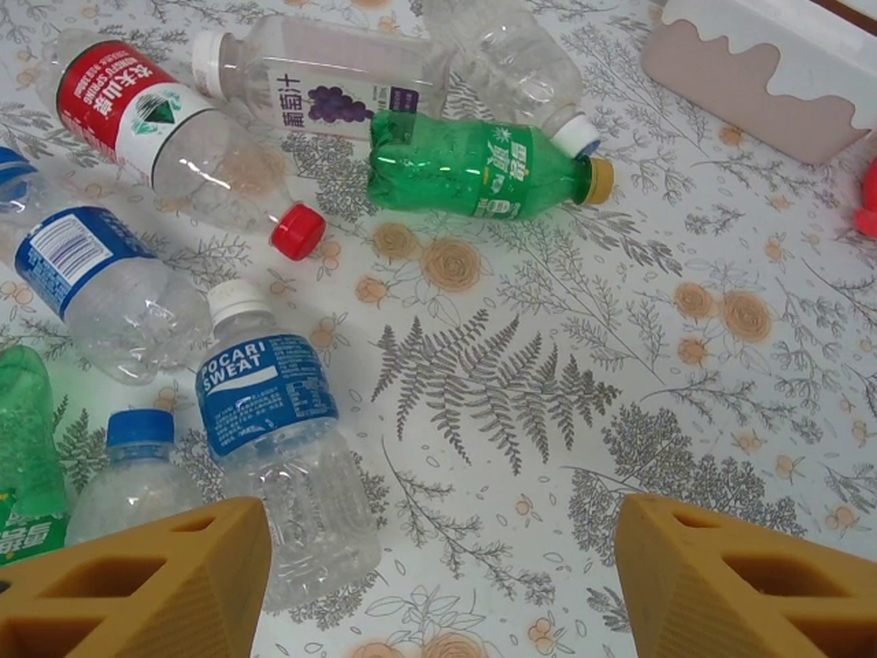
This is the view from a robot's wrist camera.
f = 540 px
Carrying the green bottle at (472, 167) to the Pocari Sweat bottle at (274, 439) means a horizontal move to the left in the frame.
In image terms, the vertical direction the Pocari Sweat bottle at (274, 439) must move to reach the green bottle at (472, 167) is up.
